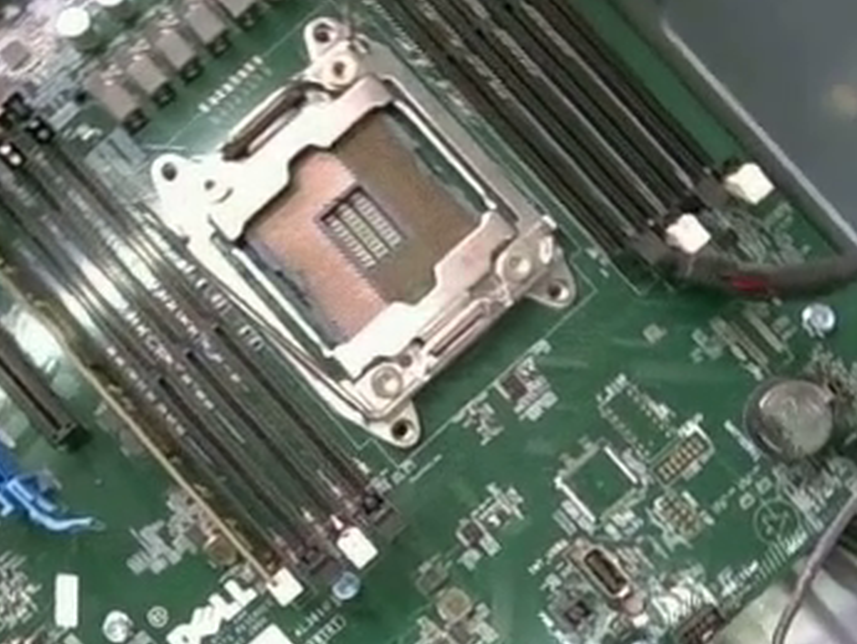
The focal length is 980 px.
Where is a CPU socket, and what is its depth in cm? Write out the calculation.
Pixel: (351, 215)
Edges: (254, 112), (468, 344)
Span in the image = √((468 - 254)² + (344 - 112)²) = 316 px
Actual span ≈ 8.4 cm
Distance = focal length · actual span / span in the image = 980 · 8.4 / 316 = 26.1 cm
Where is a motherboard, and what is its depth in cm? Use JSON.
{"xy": [162, 364], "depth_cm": 26.4}
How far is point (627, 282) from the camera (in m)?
0.26
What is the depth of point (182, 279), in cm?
26.2
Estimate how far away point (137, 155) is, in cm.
26.7
